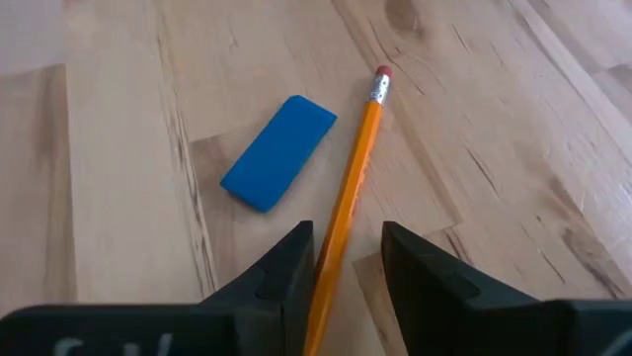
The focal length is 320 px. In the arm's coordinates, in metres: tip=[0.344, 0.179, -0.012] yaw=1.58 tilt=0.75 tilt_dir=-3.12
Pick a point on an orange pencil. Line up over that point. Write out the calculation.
Orange pencil: at (351, 183)
Going straight down, the gripper lands at: (352, 232)
Gap right in the picture ≈ 0.000 m
Gap up in the picture ≈ 0.016 m
Picture right, in the arm's axes = (cos(yaw), sin(yaw)) = (cos(1.58), sin(1.58)) = (-0.009, 1.000)
Picture up, in the arm's axes = (-sin(yaw), cos(yaw)) = (-1.000, -0.009)
Move = gap right × picture right + gap up × picture up = 0.000 × (-0.009, 1.000) + 0.016 × (-1.000, -0.009) = (-0.016, 0.000) m
New position = tip + move = (0.344, 0.179) + (-0.016, 0.000) = (0.328, 0.179) m
Distance to move = √((-0.016)² + 0.000²) = 0.016 m
Lined up before moving (within 0.02 m)? 0.016 < 0.02, so yes
